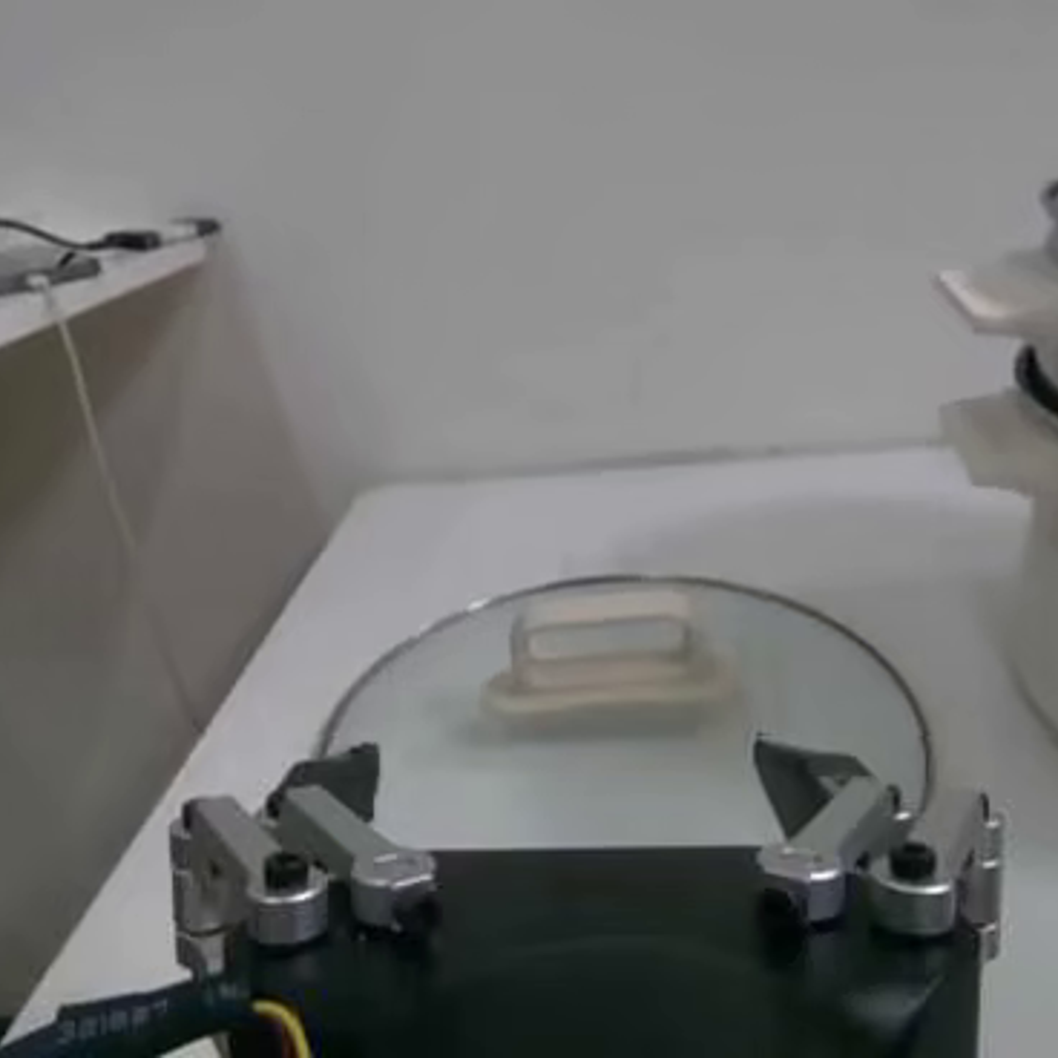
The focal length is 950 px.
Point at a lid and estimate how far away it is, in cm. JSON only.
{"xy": [564, 714], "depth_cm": 46.2}
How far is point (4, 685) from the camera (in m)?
0.93
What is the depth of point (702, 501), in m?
0.67
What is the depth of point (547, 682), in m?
0.43
